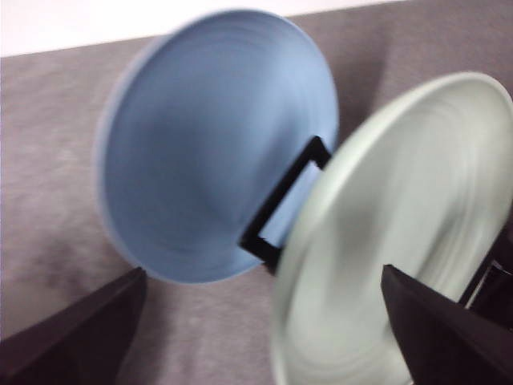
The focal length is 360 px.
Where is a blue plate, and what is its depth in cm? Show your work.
Location: (211, 115)
Endpoints: (133, 263), (286, 20)
Apparent size = √((286 - 133)² + (263 - 20)²) = 287 px
Actual size ≈ 19.1 cm
Distance = focal length · actual size / apparent size = 360 · 19.1 / 287 = 24.0 cm
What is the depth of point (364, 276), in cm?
20.5
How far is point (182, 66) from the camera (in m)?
0.230
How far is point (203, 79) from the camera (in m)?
0.245
